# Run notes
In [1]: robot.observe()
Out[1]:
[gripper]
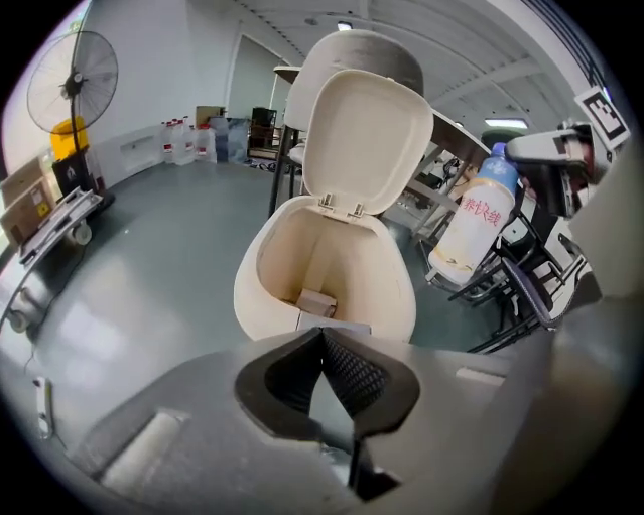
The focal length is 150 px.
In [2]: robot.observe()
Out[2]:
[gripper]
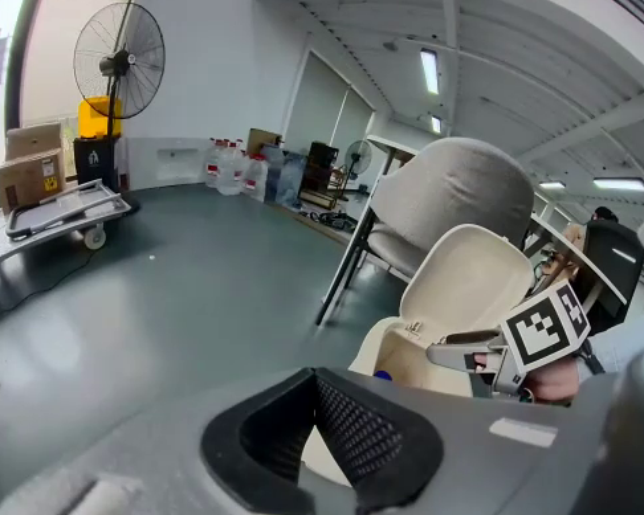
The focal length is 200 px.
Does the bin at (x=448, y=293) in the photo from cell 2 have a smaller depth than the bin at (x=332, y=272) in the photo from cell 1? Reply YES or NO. YES
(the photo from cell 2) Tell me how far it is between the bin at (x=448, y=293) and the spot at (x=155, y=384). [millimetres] around 795 millimetres
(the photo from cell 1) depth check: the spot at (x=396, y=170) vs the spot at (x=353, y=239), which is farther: the spot at (x=353, y=239)
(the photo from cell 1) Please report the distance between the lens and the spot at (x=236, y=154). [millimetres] around 2099 millimetres
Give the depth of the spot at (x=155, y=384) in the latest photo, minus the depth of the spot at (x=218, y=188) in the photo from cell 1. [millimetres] -608 millimetres
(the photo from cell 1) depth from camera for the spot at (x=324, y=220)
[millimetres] around 323 millimetres
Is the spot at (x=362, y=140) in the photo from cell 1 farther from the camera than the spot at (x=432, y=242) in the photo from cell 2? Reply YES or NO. NO
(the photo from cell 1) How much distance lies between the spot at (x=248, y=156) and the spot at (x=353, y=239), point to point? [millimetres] around 3655 millimetres
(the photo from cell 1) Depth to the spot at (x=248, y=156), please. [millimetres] around 2766 millimetres
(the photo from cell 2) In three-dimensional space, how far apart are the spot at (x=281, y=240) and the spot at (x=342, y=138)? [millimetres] around 4309 millimetres
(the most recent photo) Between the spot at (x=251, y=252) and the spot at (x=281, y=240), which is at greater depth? the spot at (x=281, y=240)
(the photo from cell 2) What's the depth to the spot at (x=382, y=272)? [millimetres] around 1473 millimetres
